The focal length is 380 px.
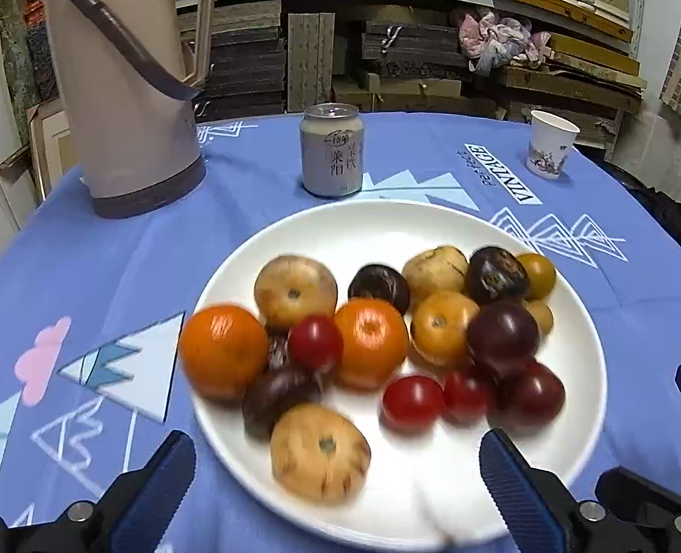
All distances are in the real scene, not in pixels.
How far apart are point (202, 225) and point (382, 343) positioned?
0.808 feet

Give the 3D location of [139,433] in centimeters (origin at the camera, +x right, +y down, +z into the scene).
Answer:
(-12.2, 9.1, 18.8)

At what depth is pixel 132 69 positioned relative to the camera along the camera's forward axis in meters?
0.29

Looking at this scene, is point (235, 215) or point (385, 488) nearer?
point (385, 488)

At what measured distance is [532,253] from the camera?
0.24 metres

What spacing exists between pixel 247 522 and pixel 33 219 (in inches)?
19.71

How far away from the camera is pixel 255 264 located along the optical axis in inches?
10.36

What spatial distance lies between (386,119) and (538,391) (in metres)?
0.54

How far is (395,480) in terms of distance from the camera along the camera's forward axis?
167 mm

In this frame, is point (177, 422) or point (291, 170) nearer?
point (177, 422)

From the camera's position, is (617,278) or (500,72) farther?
(500,72)

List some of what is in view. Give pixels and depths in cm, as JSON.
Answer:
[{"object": "blue tablecloth", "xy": [92, 256], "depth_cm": 32.9}]

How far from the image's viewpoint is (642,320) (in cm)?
25.9

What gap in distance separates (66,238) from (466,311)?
16.86 inches

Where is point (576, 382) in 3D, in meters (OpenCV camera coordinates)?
(0.147, 0.061, 0.192)

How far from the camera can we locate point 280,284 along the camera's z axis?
19.1cm

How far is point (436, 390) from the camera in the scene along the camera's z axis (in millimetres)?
180

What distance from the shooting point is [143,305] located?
0.892 feet
